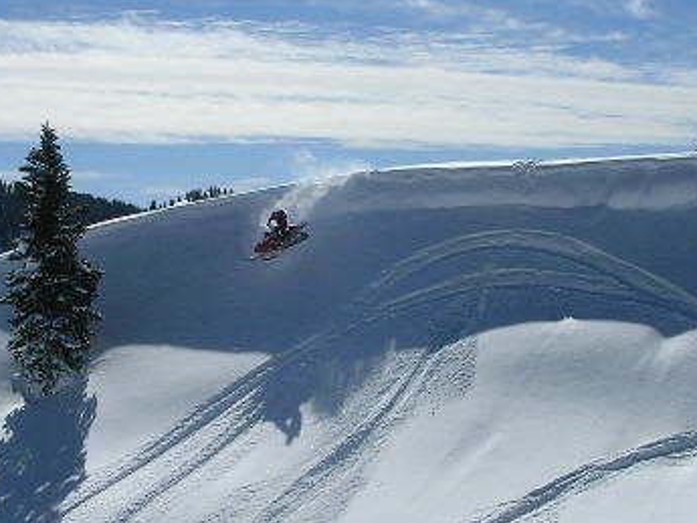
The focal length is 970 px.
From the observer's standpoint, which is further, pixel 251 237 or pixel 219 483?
pixel 251 237

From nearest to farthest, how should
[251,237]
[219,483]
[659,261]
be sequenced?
[219,483] < [659,261] < [251,237]

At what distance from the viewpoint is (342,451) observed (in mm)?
21170

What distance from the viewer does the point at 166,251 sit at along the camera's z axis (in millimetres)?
31476

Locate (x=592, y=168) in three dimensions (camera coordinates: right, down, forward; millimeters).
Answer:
(7265, -2764, 29392)

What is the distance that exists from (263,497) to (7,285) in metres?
14.4

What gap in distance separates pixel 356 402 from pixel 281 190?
12051mm

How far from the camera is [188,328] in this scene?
2775 centimetres

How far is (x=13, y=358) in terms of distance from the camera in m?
27.9

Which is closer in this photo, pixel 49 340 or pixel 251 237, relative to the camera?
pixel 49 340

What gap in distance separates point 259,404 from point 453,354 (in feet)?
16.0

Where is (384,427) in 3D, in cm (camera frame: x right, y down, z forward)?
(81, 371, 2177)

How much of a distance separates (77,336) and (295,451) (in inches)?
332

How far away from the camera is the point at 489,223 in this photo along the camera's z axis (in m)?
28.8

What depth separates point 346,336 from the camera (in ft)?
84.1

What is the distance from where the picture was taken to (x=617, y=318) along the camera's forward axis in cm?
2390

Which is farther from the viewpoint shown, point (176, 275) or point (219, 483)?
point (176, 275)

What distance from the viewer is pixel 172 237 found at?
32.0m

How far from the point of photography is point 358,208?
1232 inches

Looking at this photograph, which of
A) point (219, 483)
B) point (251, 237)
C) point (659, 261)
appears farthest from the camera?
point (251, 237)

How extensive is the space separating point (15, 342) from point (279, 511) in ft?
34.5

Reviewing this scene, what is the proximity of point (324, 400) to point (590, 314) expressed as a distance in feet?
22.8

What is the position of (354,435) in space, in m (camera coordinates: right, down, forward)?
(0.13, 3.88, 21.67)
